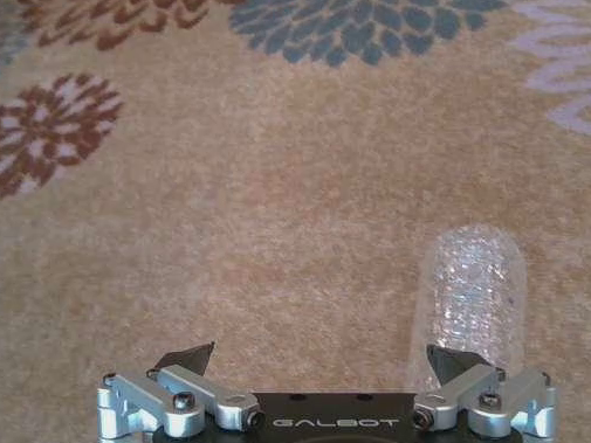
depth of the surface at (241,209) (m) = 0.417
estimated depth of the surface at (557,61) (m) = 0.444
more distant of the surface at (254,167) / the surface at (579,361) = surface at (254,167)
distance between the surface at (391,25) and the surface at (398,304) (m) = 0.344
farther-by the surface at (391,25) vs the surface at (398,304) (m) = 0.194
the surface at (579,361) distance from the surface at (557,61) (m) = 0.299
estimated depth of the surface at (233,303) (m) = 0.363
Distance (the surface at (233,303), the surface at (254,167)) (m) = 0.143
